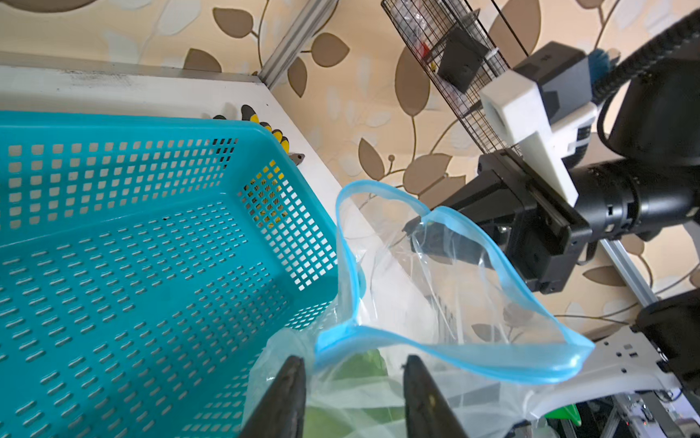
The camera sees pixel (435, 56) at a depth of 48.3 centimetres.
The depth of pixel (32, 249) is 23.1 centimetres.
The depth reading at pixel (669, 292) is 60.0 centimetres.
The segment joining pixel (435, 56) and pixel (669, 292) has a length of 71.9 centimetres.
